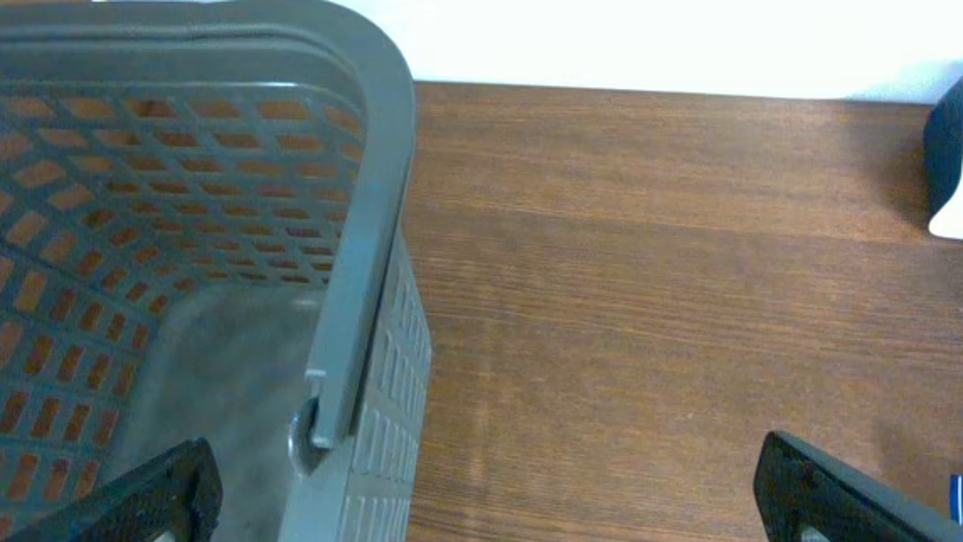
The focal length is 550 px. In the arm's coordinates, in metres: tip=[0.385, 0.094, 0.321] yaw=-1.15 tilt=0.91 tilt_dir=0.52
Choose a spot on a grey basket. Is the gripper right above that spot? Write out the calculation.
Grey basket: at (184, 133)
Where the gripper would land: (541, 517)
Gap right in the image ≈ -0.207 m
Gap up in the image ≈ 0.208 m
Image right, in the arm's axes = (cos(yaw), sin(yaw)) = (cos(-1.15), sin(-1.15)) = (0.408, -0.913)
Image up, in the arm's axes = (-sin(yaw), cos(yaw)) = (0.913, 0.408)
Move = gap right × image right + gap up × image up = -0.207 × (0.408, -0.913) + 0.208 × (0.913, 0.408) = (0.105, 0.274) m
Goal = tip + move = (0.385, 0.094) + (0.105, 0.274) = (0.490, 0.368) m
Distance to move = √(0.105² + 0.274²) = 0.293 m
Lined up (within 0.02 m)? 0.293 ≥ 0.02, so no
